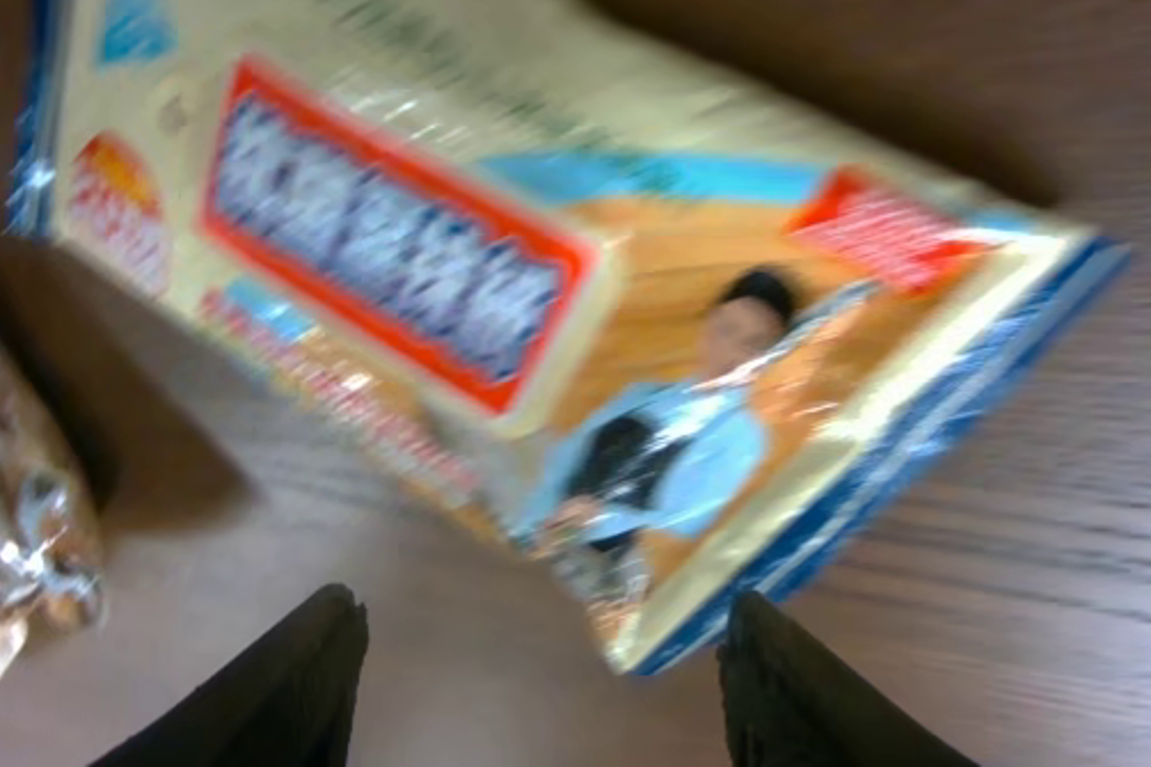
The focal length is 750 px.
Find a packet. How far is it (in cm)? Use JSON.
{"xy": [648, 310], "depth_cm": 14.4}
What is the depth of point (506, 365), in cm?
15.6
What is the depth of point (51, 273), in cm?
25.4
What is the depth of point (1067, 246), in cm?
12.7
